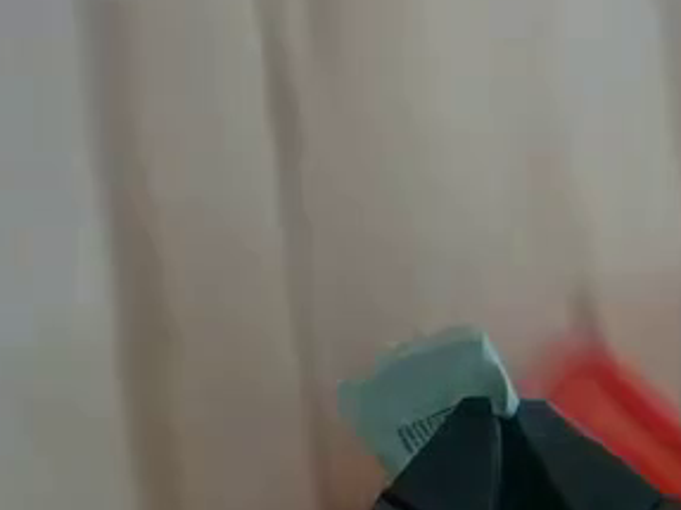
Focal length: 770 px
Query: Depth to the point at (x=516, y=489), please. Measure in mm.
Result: 90
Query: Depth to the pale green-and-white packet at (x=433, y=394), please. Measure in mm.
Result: 111
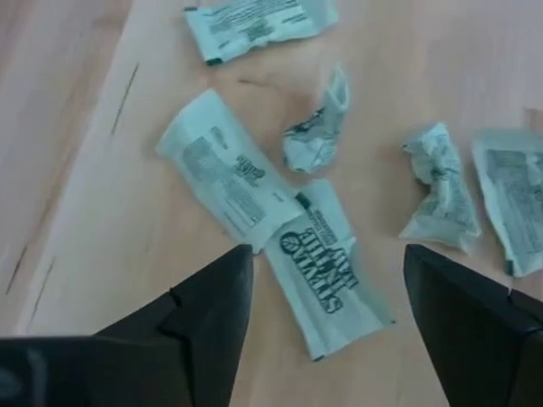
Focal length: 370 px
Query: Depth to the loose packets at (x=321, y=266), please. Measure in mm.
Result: 134
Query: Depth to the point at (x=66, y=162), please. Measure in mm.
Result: 156
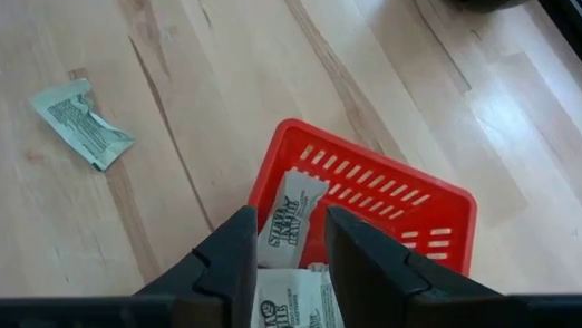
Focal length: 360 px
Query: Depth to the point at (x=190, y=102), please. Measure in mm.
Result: 228
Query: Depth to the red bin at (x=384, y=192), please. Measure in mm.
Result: 208
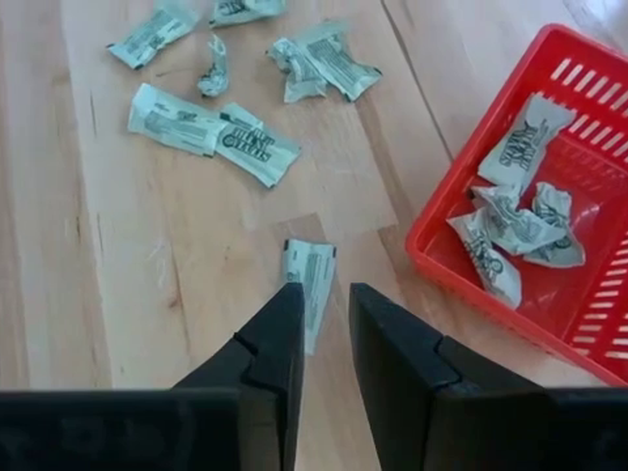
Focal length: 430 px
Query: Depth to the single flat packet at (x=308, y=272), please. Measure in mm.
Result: 239
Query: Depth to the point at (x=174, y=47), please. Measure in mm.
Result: 287
